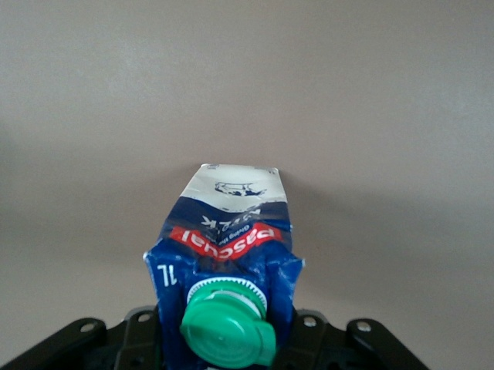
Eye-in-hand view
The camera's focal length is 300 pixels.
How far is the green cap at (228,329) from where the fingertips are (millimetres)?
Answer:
Close to 62 mm.
